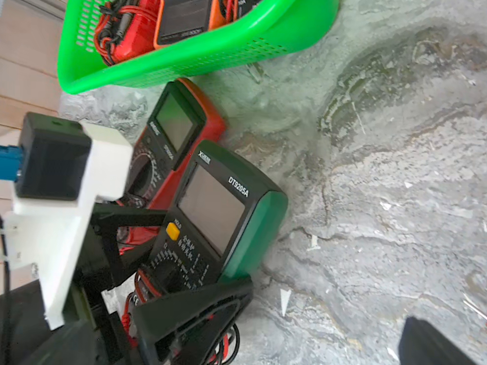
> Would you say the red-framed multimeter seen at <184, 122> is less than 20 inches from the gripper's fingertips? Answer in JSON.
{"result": true}
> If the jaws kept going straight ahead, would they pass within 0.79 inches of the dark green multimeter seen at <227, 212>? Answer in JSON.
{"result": false}
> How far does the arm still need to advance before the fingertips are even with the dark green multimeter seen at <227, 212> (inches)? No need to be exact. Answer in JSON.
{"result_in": 4}
